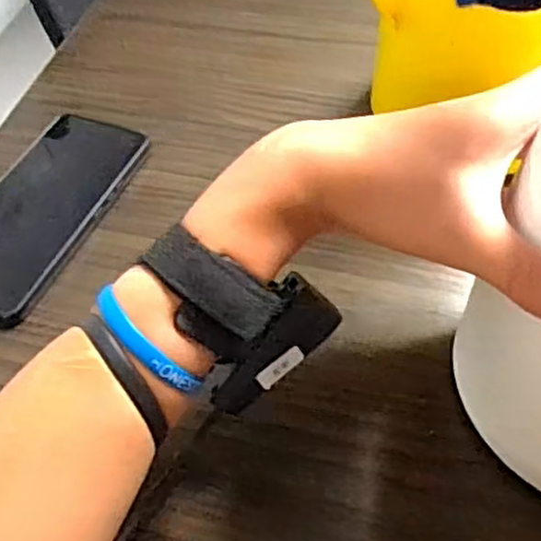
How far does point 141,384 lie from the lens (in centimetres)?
28.0

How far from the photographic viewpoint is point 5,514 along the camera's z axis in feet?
0.836

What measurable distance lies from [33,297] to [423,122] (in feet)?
0.864

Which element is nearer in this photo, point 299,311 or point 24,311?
point 299,311

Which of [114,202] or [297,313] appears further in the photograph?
[114,202]

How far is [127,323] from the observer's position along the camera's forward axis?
282 millimetres

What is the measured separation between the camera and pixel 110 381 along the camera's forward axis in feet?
0.905

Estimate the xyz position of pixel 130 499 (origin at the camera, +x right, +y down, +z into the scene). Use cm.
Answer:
(-5.7, 9.2, 29.5)

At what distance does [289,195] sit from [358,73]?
0.886ft

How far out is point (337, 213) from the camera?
0.286 m

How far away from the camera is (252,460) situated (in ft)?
1.172

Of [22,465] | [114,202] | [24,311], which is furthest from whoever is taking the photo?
[114,202]

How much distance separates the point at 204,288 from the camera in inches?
10.92

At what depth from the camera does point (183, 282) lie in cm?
27.9

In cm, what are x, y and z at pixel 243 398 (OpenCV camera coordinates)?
(-1.2, 5.9, 33.4)

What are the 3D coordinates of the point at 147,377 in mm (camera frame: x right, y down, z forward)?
(-48, 41, 280)

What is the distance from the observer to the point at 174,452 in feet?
1.133

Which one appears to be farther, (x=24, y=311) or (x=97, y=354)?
(x=24, y=311)

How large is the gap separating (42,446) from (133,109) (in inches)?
12.53

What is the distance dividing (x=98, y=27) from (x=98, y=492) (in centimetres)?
44.4

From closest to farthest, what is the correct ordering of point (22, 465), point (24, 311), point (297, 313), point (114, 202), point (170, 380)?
point (22, 465) → point (170, 380) → point (297, 313) → point (24, 311) → point (114, 202)

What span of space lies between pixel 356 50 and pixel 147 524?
372mm

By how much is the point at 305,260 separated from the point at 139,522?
179 mm
